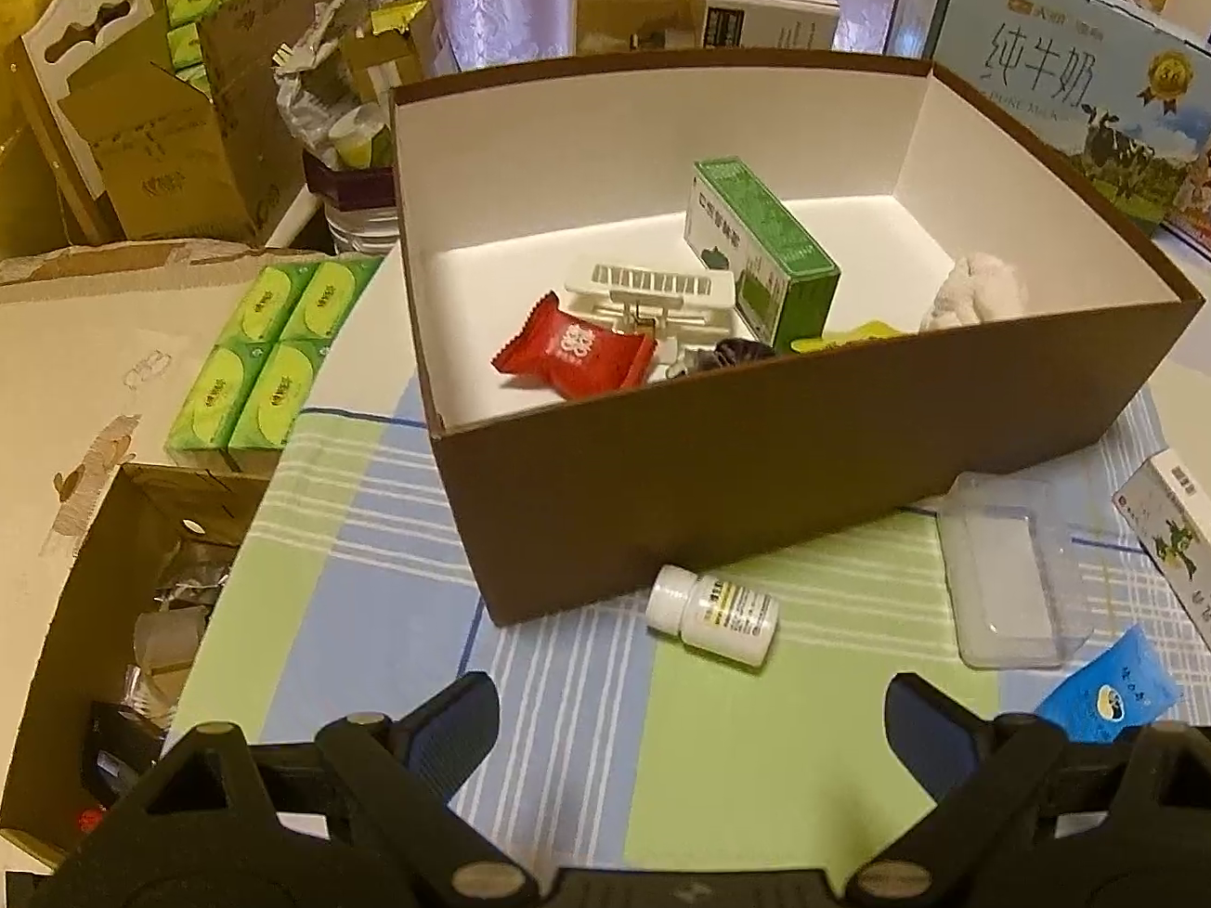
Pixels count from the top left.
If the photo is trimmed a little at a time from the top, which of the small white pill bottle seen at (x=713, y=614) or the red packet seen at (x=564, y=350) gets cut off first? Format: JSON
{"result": "the red packet"}
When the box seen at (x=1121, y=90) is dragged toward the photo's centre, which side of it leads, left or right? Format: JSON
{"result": "left"}
